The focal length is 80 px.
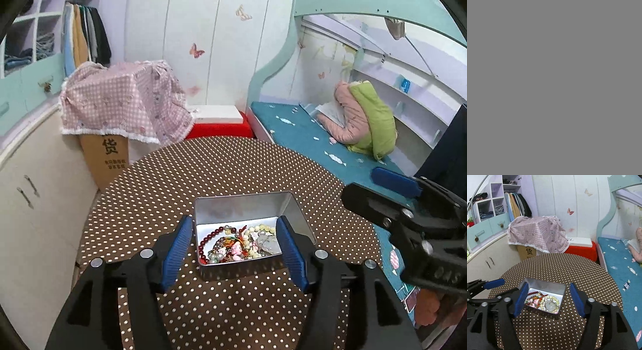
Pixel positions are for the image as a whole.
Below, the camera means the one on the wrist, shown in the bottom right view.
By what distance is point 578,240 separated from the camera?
1393 millimetres

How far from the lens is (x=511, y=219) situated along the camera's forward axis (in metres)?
1.000

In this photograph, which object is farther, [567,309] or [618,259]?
[618,259]

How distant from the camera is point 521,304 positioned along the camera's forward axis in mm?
79

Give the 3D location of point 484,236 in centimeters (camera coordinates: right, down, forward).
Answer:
(-83.6, -31.8, 70.9)

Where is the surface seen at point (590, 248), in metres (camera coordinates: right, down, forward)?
(0.574, -0.216, 1.225)

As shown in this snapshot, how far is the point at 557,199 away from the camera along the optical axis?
1.160 metres

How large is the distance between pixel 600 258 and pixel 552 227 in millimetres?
838

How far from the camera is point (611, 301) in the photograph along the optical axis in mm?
224

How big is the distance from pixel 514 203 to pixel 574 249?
48.84 inches

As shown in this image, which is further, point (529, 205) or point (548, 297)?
point (529, 205)

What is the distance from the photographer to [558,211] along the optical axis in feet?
4.304

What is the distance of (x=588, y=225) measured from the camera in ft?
4.313

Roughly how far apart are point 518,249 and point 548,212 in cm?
88.2

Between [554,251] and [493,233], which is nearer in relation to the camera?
[493,233]

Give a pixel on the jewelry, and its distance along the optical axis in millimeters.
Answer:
(542, 301), 257 millimeters

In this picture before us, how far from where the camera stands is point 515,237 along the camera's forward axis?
99.8cm

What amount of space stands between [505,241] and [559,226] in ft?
2.764
